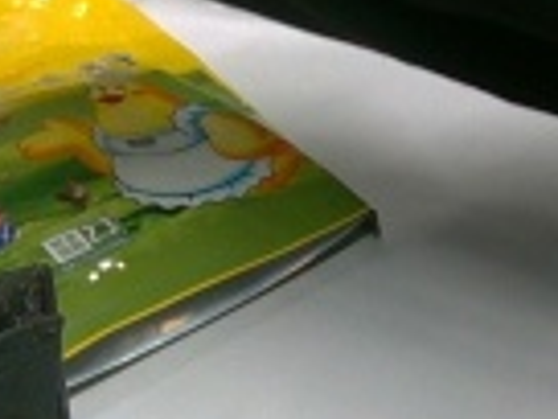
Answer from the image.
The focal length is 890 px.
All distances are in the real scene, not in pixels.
**Question:** How much is the distance from pixel (531, 141) to pixel (301, 277)?
**Answer:** 10.6 cm

**Question:** How far is pixel (174, 281) from where the picture was taken?
**Answer:** 21.8 cm

**Question:** How far is pixel (420, 14) from me, looking through this camera?
**Answer:** 18.7 cm

**Question:** How do pixel (145, 80) and pixel (10, 227) compare, which is closer to the camera?
**Answer:** pixel (10, 227)

**Question:** Pixel (301, 277): less than 16 cm from camera?
**Answer:** no

**Question:** how far away is pixel (531, 141) from the camera in this shot
**Answer:** 29.8 cm

